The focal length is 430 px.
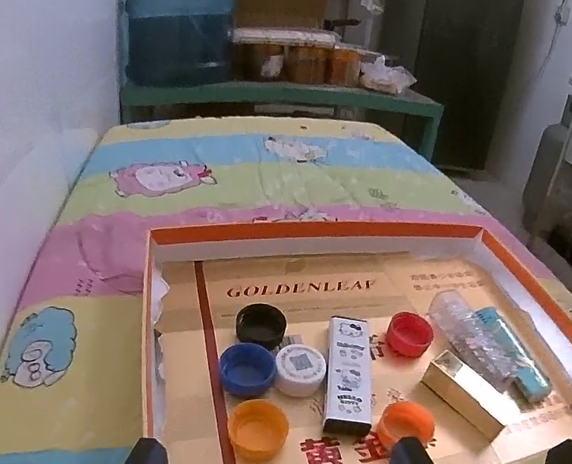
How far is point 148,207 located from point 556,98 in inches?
87.44

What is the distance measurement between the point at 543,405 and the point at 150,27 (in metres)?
1.029

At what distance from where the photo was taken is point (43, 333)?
0.251 m

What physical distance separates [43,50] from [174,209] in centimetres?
22.8

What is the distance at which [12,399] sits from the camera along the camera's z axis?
0.659 feet

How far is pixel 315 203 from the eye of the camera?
453mm

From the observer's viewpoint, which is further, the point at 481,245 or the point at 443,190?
the point at 443,190

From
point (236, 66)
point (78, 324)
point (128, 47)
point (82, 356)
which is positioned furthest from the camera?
point (236, 66)

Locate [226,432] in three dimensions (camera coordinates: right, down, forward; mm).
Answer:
(-31, 101, 200)

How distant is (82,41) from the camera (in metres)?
0.534

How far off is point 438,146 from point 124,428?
224.9cm

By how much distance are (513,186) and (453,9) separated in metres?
1.035

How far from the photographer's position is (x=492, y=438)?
8.16 inches

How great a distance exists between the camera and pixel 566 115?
1.567m

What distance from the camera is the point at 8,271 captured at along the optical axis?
0.920ft

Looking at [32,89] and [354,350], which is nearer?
[354,350]

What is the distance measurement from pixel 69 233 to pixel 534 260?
1.568ft

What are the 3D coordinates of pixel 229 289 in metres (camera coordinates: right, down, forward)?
(-0.041, 0.041, 0.305)

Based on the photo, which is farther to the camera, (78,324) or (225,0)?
(225,0)

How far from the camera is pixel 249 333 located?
0.822 ft

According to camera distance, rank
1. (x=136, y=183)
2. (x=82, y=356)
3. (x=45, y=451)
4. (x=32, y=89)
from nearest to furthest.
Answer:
(x=45, y=451), (x=82, y=356), (x=32, y=89), (x=136, y=183)

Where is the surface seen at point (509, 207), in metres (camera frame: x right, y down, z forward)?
(1.124, -0.173, 1.988)

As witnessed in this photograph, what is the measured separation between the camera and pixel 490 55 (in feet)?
6.404
